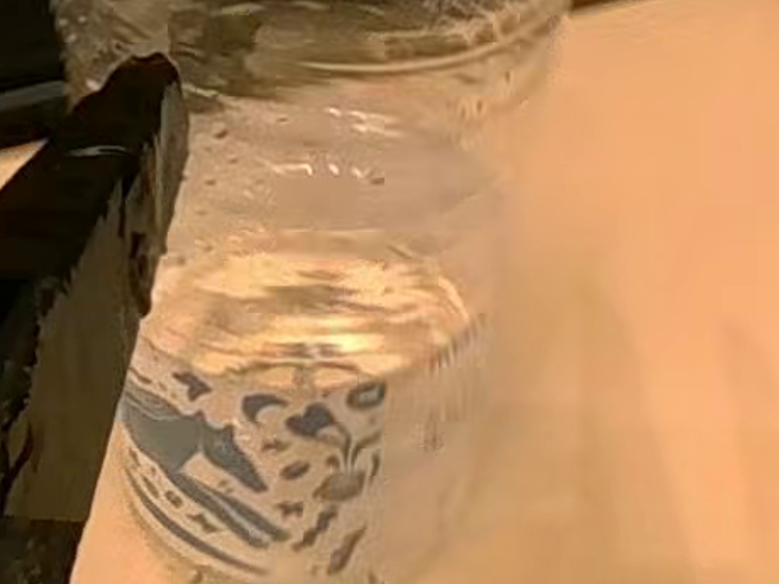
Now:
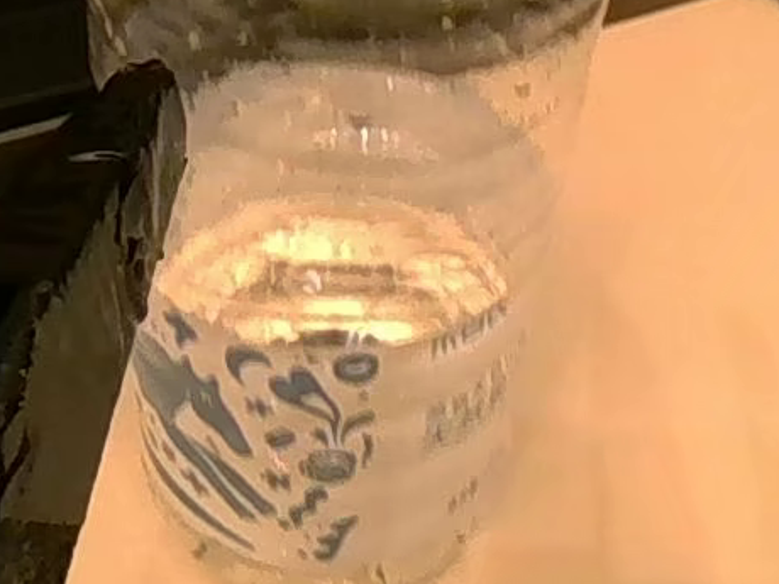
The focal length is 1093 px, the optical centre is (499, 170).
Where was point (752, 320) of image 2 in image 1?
[731, 270]
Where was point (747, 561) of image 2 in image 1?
[711, 472]
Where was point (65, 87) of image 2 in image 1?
hidden
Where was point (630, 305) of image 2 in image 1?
[622, 252]
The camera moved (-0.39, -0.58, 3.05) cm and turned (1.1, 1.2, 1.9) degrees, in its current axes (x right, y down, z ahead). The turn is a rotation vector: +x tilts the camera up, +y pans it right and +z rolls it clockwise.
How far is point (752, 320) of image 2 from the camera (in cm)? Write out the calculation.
In image 1: (731, 270)
Lens distortion: small
Without the rotation = (731, 270) rotated by (-1.1, -1.2, -1.9) degrees = (711, 283)
Parallax in x = 711 - 752 = -41 px
Pixels from centre = 711 - 499 = 212 px
Depth = (focal length * move right - pixels from centre * move ahead) / parallax = (1093 * (-0.39) - 212 * 3.05) / (-41) = (-426.27 - 646.6) / (-41) = -1072.87 / (-41) = 26.2 cm
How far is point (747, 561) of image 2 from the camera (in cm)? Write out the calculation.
In image 1: (711, 472)
Lens distortion: small
Without the rotation = (711, 472) rotated by (-1.1, -1.2, -1.9) degrees = (699, 487)
Parallax in y = 487 - 561 = -74 px
Pixels from centre = 487 - 170 = 317 px
Depth = (focal length * move down - pixels from centre * move ahead) / parallax = (1093 * (-0.58) - 317 * 3.05) / (-74) = (-633.94 - 966.85) / (-74) = -1600.79 / (-74) = 21.6 cm
